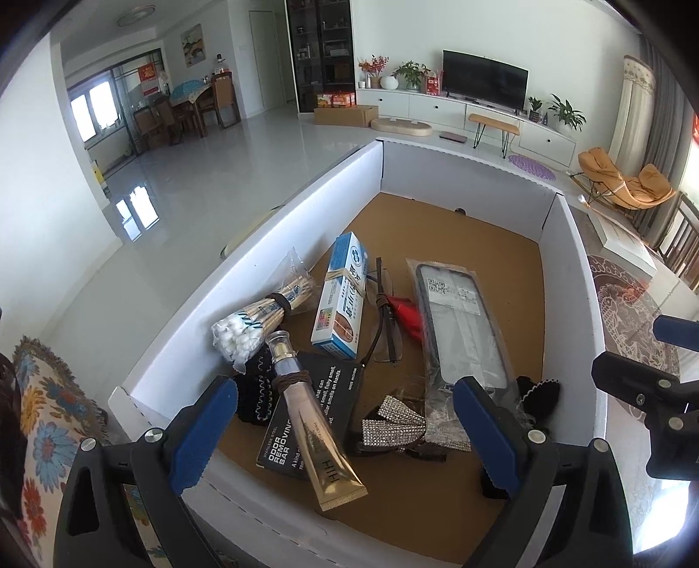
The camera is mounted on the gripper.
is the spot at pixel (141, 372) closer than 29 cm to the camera yes
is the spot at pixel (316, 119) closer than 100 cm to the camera no
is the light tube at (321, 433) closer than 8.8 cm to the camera no
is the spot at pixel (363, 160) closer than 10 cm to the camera no
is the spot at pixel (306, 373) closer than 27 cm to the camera yes
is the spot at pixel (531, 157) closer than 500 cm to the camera yes
